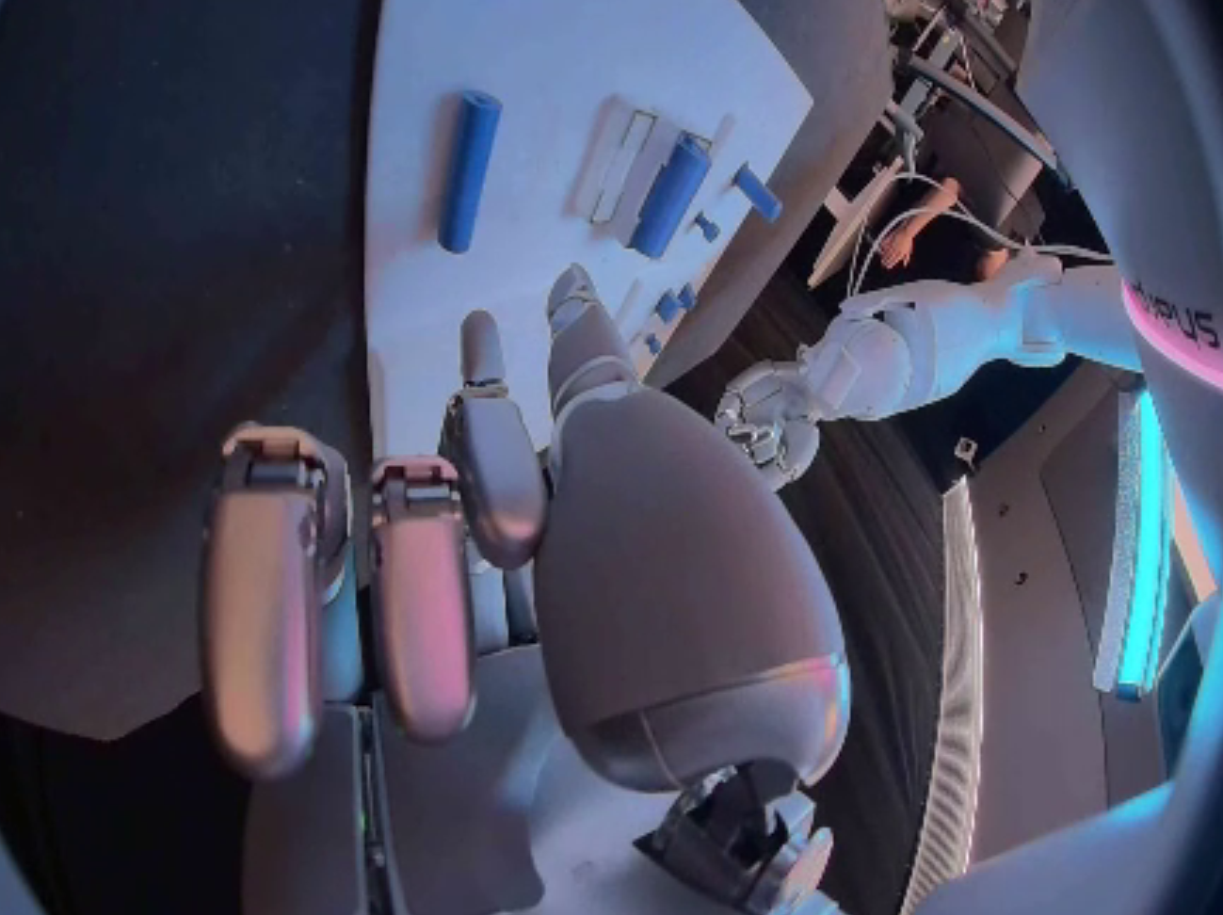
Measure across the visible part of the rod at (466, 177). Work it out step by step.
Physical size ≈ 4.9 cm
Edges: (453, 253), (482, 94)
Size in the image = √((482 - 453)² + (253 - 94)²) = 162 px
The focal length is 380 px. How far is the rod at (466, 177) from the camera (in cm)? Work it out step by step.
Distance from the camera = focal length · physical size / size in the image = 380 · 4.9 / 162 = 11.5 cm
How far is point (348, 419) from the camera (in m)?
0.19
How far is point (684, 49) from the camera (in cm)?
15.4
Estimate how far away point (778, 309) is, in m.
1.89
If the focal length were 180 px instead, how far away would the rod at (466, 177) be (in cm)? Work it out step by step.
Distance from the camera = focal length · physical size / size in the image = 180 · 4.9 / 162 = 5.4 cm
